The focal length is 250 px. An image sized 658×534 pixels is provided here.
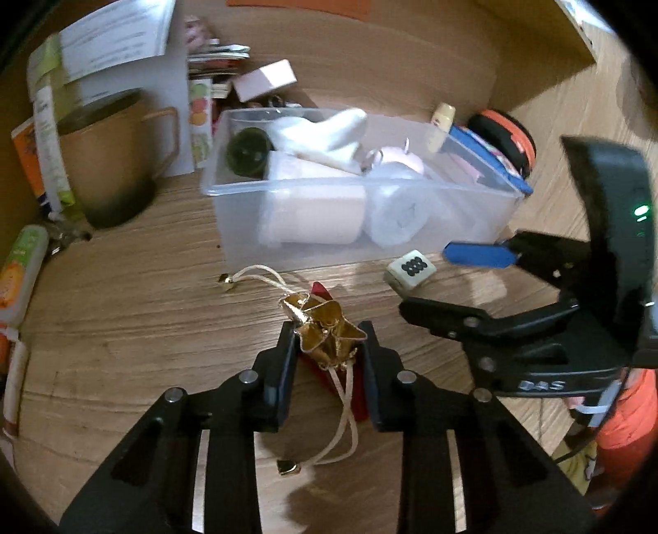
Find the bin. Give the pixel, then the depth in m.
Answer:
[230,187], 0.109 m

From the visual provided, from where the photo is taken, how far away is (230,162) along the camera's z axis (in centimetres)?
17.8

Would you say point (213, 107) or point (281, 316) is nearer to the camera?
point (281, 316)

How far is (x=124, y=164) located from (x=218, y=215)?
130 millimetres

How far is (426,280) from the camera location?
0.18 metres

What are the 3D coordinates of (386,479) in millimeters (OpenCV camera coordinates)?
(30, 111, 93)

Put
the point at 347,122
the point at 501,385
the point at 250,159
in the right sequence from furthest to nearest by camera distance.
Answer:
the point at 250,159, the point at 347,122, the point at 501,385

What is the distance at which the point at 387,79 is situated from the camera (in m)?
0.33

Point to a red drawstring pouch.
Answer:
(325, 376)

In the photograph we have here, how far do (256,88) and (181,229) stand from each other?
189 mm

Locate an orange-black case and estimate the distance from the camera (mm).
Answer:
(506,140), 321 mm

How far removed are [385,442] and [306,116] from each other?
0.922 feet

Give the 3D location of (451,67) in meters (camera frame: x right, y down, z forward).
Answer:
(0.228, -0.369, 0.318)

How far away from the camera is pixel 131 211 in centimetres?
17.8

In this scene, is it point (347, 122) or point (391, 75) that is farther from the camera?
point (391, 75)

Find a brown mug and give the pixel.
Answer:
(111, 160)

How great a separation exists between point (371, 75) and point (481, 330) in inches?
15.79

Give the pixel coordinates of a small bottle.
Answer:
(440, 127)

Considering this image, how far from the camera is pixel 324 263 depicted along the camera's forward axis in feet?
0.59

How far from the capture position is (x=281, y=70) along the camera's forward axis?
0.23m

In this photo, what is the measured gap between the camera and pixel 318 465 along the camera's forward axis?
3.79 inches

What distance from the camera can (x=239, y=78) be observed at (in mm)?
223
